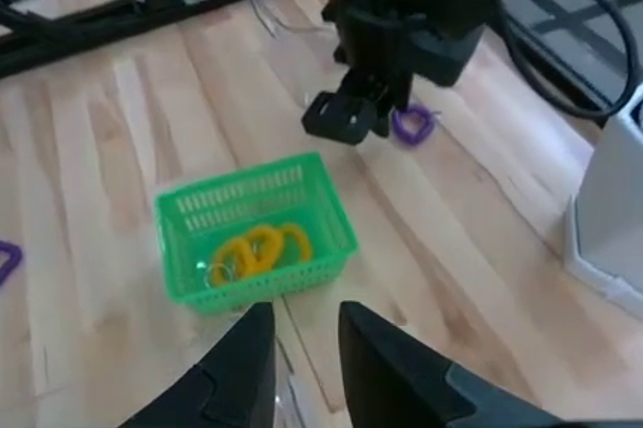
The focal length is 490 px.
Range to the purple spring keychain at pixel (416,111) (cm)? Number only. 52.6
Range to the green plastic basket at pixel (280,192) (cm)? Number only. 46.0
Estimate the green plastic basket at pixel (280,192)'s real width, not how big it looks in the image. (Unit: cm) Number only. 15.2
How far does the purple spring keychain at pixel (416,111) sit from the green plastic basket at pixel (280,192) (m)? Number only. 0.188
